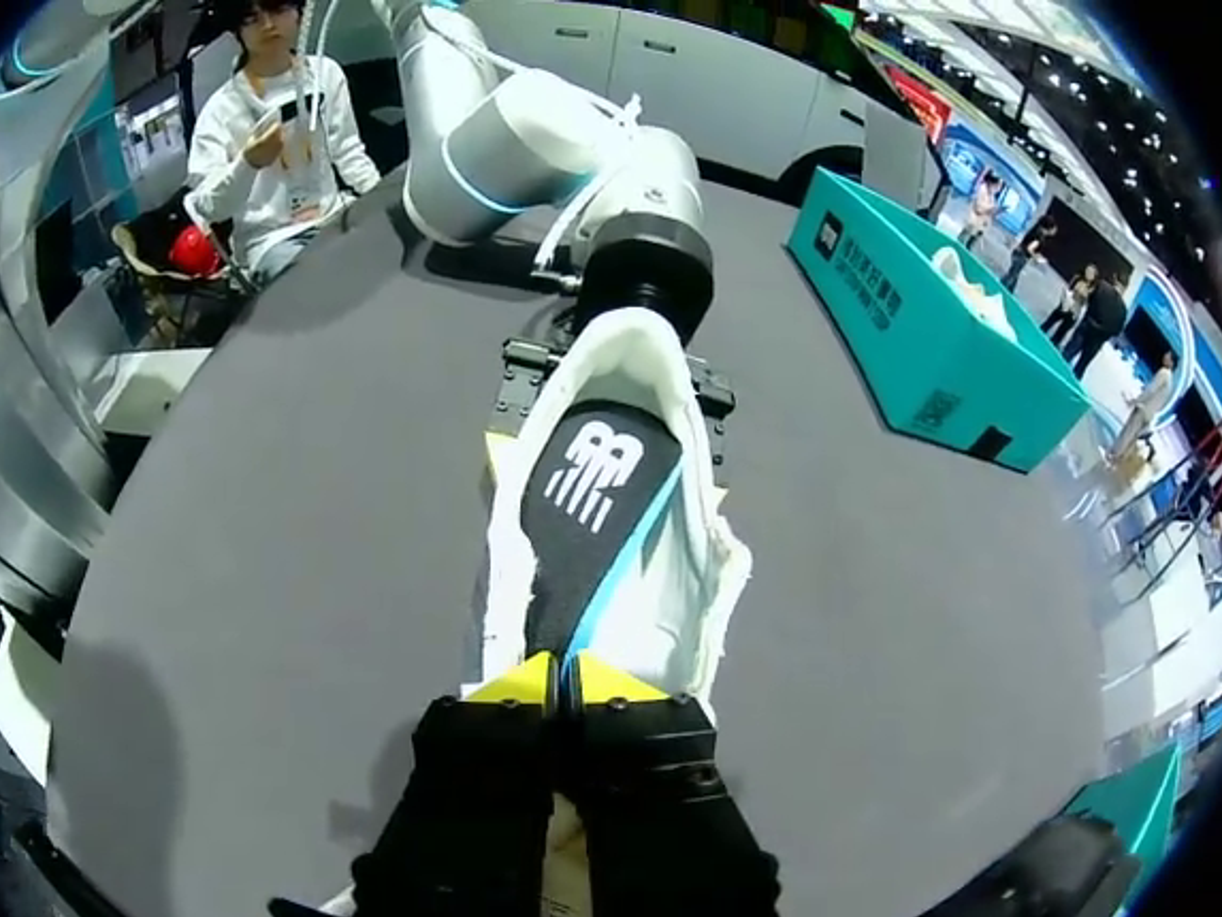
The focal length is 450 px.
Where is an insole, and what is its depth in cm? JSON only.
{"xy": [608, 468], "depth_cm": 16.3}
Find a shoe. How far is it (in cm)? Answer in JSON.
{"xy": [585, 542], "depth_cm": 15.3}
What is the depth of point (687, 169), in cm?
29.9
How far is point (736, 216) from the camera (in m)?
0.573
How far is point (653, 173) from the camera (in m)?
0.275
